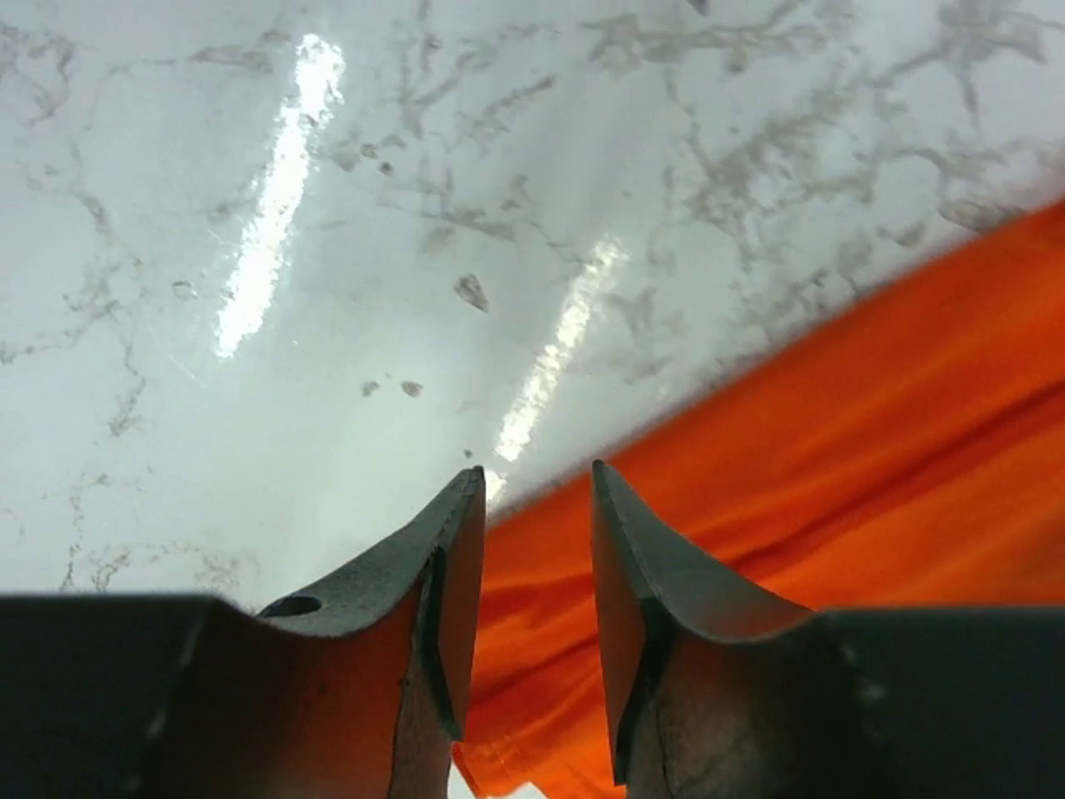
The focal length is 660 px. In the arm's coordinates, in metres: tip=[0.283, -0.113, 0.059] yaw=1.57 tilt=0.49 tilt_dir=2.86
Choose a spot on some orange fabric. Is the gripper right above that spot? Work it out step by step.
Orange fabric: at (882, 466)
Where the gripper would land: (512, 398)
Error right in the picture ~ 0.119 m
Error up in the picture ~ -0.028 m
Picture right, in the arm's axes = (cos(yaw), sin(yaw)) = (cos(1.57), sin(1.57)) = (0.001, 1.000)
Picture up, in the arm's axes = (-sin(yaw), cos(yaw)) = (-1.000, 0.001)
Move = error right * picture right + error up * picture up = 0.119 * (0.001, 1.000) + (-0.028) * (-1.000, 0.001) = (0.028, 0.119) m
New position = tip + move = (0.283, -0.113) + (0.028, 0.119) = (0.311, 0.006) m
Length of the move = sqrt(0.028**2 + 0.119**2) = 0.122 m
Lined up (within 0.02 m)? 0.122 >= 0.02, so no
